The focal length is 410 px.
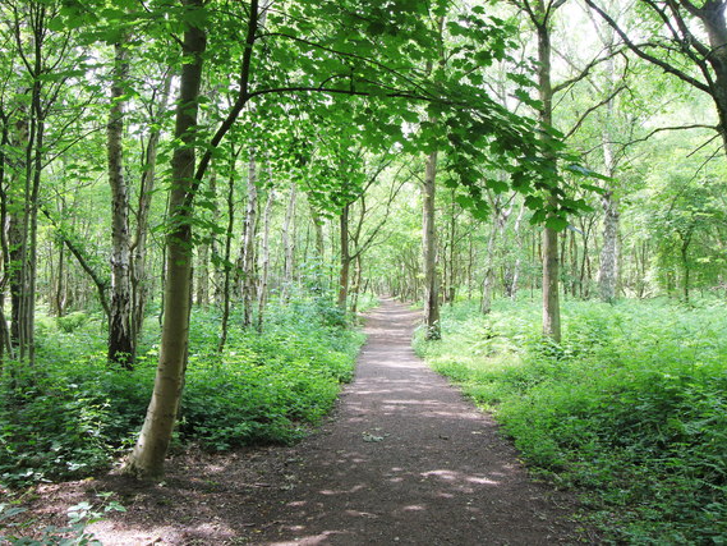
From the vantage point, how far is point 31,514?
11.0ft

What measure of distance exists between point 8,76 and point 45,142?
1.24 meters

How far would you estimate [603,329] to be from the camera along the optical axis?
9.90m

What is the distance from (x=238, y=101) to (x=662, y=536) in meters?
4.88

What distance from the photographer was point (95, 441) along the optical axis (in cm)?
444

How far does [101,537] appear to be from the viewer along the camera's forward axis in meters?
3.17

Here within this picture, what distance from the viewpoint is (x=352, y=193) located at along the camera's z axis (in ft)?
18.0

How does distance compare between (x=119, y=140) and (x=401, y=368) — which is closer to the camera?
(x=119, y=140)

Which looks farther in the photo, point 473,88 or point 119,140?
point 119,140

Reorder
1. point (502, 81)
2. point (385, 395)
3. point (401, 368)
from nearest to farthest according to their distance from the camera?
point (385, 395) → point (401, 368) → point (502, 81)

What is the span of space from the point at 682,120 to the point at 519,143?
34.4 m

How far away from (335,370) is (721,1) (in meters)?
9.12

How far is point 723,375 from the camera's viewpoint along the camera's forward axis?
5.03 metres

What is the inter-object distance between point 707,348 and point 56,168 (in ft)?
68.1

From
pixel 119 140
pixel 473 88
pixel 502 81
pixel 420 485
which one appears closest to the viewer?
pixel 473 88

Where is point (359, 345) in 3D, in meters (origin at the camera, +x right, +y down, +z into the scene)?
(-0.14, 2.82, 15.86)

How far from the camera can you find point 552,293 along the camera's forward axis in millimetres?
9366

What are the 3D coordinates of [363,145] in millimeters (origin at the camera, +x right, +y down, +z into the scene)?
(3, -1267, 4051)

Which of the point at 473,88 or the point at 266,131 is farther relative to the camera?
the point at 266,131

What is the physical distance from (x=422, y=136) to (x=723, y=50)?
460cm

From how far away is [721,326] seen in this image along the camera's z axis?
27.0 ft

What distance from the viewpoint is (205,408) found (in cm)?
579

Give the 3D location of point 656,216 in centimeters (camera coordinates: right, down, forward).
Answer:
(1248, -240, 1722)
